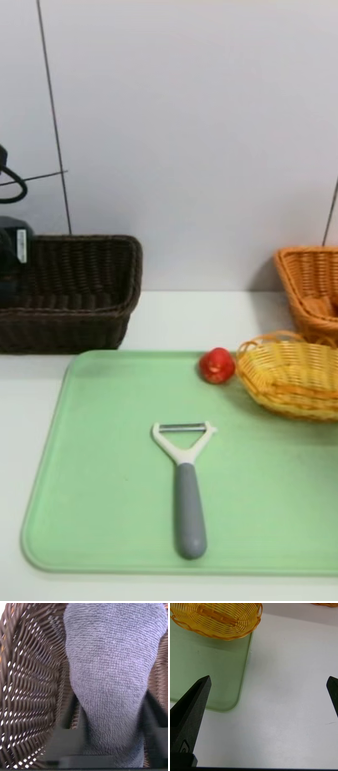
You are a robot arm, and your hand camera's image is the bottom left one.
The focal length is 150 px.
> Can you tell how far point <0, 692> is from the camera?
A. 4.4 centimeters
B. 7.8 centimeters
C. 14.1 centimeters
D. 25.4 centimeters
C
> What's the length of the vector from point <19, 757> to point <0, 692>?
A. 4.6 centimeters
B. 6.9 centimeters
B
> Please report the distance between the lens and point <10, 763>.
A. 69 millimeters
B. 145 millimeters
B
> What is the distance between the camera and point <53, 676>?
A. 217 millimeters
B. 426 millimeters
A
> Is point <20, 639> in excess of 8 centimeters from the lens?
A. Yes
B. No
A
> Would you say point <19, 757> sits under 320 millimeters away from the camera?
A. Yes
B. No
A
